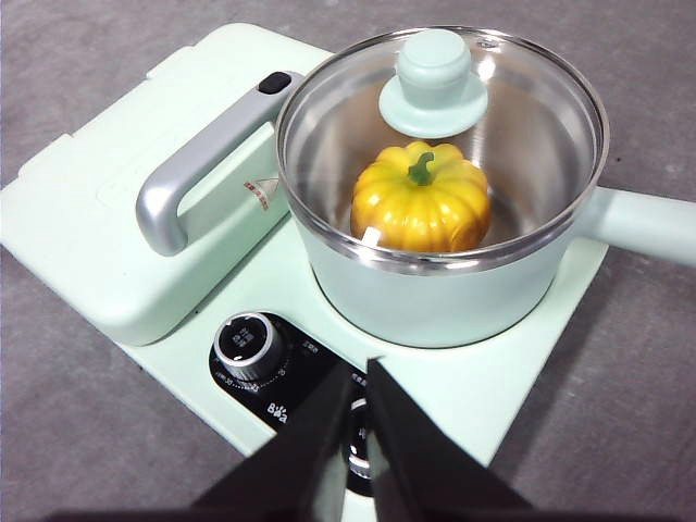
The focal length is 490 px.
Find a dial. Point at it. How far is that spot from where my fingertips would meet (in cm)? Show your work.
Where the fingertips would meet: pixel (360, 377), depth ≈ 12.3 cm
Dial: pixel (247, 345), depth ≈ 26.2 cm
Ahead = object depth - fingertip depth = 26.2 - 12.3 = 13.9 cm
Right of the fingertips ≈ -5.9 cm
Down from the fingertips ≈ 1.6 cm
Total distance = √(ahead² + right² + down²) = √(13.9² + (-5.9)² + 1.6²) = 15.2 cm
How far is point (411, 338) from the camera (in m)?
0.265
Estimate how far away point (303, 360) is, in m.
0.275
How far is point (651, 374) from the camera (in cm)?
30.4
